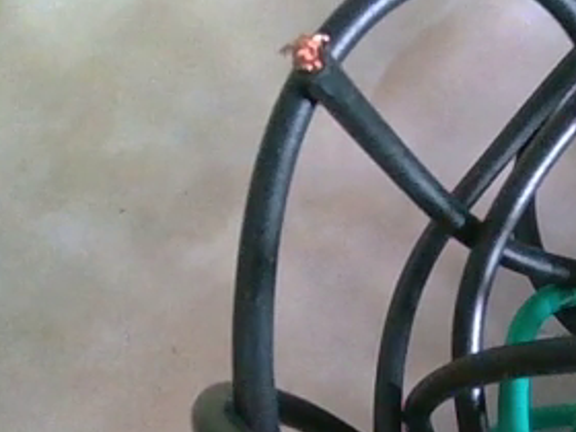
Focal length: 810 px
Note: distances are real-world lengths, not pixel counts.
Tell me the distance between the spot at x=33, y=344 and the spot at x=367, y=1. approx 8.3 cm
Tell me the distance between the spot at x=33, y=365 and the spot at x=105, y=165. approx 3.2 cm
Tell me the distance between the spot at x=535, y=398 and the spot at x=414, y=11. approx 6.1 cm
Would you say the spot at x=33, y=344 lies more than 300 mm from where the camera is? No.
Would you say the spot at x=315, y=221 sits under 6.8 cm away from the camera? No.
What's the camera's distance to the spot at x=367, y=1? It's roughly 6.8 cm from the lens.
